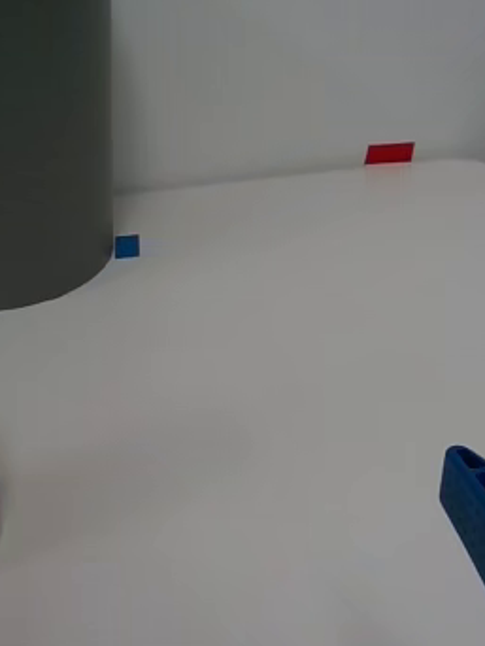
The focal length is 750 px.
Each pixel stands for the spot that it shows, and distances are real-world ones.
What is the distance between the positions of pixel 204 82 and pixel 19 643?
0.465 metres

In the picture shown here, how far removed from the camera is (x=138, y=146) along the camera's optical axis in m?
0.634

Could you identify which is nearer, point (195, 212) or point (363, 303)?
point (363, 303)

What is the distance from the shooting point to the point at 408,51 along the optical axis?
632 mm

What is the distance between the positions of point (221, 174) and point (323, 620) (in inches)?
17.54

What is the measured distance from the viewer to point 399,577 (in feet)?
1.023

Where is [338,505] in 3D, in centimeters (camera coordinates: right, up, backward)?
(4.2, -8.1, -34.5)

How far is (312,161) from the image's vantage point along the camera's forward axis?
2.208 feet

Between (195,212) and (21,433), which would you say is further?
(195,212)

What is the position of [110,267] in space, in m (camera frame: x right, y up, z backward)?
(-0.097, 0.042, -0.540)

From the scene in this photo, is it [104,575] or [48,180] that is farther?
[48,180]

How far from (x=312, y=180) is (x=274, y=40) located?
0.126 metres

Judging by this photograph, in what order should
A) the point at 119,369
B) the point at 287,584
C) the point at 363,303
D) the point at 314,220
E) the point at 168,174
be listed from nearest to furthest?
1. the point at 287,584
2. the point at 119,369
3. the point at 363,303
4. the point at 314,220
5. the point at 168,174

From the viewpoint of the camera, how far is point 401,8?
60.9 centimetres

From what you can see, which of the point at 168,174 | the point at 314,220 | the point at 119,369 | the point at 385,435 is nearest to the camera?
the point at 385,435

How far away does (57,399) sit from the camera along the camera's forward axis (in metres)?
0.410

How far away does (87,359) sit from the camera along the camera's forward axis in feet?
1.450

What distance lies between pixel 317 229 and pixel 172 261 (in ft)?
0.390

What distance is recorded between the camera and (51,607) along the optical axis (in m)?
0.299

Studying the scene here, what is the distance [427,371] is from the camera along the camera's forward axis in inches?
16.83

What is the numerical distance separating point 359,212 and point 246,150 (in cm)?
12.1

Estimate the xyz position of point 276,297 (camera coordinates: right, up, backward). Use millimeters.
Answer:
(21, 18, -496)

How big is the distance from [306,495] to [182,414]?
0.084m
